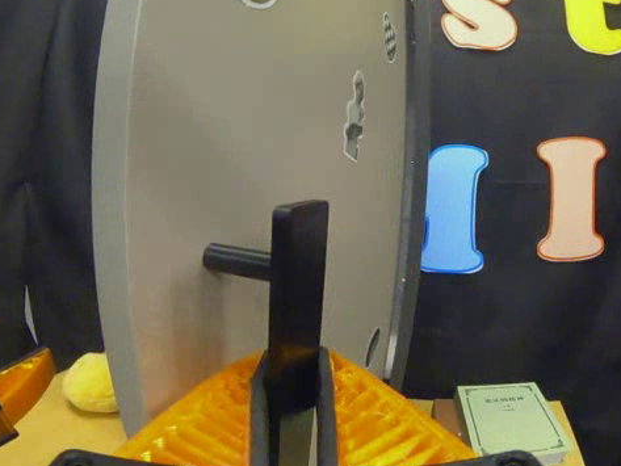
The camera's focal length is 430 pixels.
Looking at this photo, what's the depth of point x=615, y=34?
62.9 centimeters, roughly.
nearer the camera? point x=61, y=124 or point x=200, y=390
Point x=200, y=390 is closer.
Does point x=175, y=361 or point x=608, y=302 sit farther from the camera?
Point x=608, y=302, I'd say.
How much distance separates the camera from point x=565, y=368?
77.2 centimeters from the camera.
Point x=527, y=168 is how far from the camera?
Maybe 72.9 centimeters.
